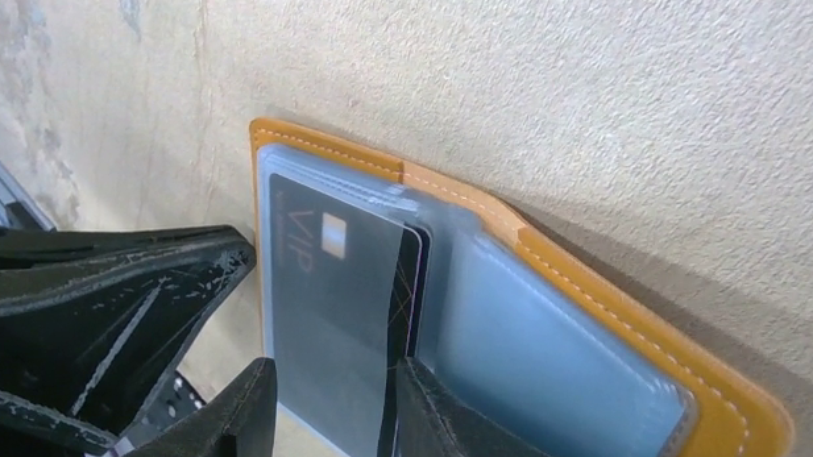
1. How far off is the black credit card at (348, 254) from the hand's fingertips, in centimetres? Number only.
3.0
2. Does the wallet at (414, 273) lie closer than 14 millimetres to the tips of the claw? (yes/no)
no
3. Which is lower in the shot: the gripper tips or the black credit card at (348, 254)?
the gripper tips
